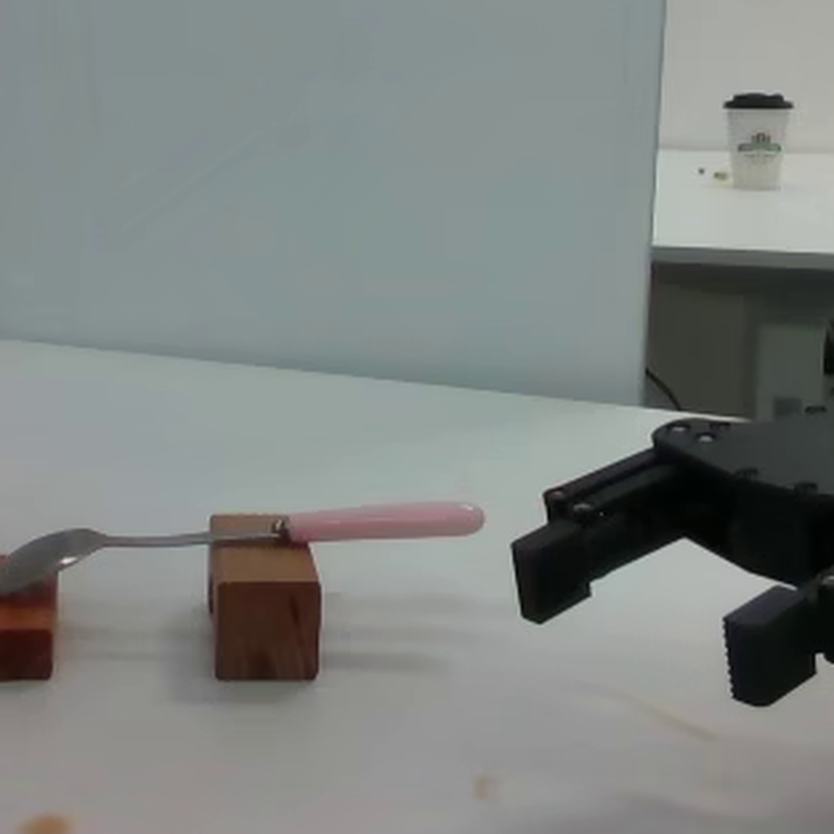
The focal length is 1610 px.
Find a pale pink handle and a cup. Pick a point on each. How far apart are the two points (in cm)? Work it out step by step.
Pale pink handle: at (402, 516), depth ≈ 49.9 cm
Cup: at (758, 118), depth ≈ 234.8 cm
Difference in the image plane ≈ 71.7 cm
Depth difference = 234.8 − 49.9 = 184.9 cm
Distance = √(difference in the image plane² + depth difference²) = √(71.7² + 184.9²) = 198.3 cm
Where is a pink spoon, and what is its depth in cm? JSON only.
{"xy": [43, 556], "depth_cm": 48.0}
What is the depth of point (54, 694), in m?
0.452
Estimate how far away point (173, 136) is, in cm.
87.7
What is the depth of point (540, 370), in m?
0.831
